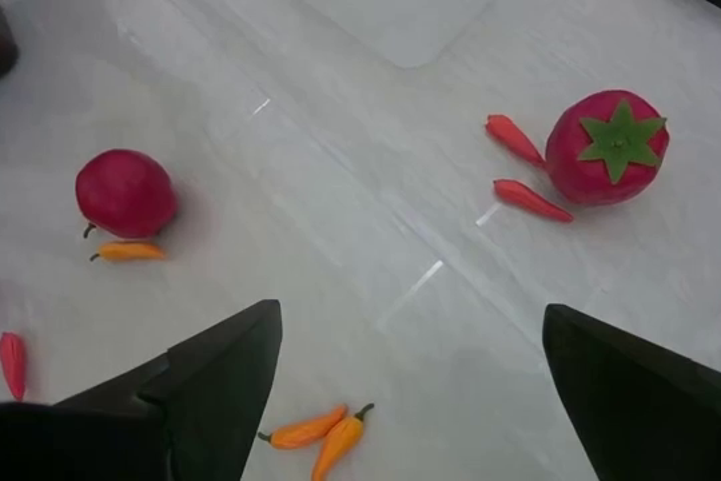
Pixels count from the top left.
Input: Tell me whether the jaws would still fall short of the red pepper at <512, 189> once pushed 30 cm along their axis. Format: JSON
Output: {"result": false}
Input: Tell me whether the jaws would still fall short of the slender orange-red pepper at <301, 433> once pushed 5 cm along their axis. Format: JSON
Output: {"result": true}
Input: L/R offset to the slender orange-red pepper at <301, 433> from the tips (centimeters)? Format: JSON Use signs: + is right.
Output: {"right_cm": -6.1}
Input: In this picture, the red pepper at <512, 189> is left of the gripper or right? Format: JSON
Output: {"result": "right"}
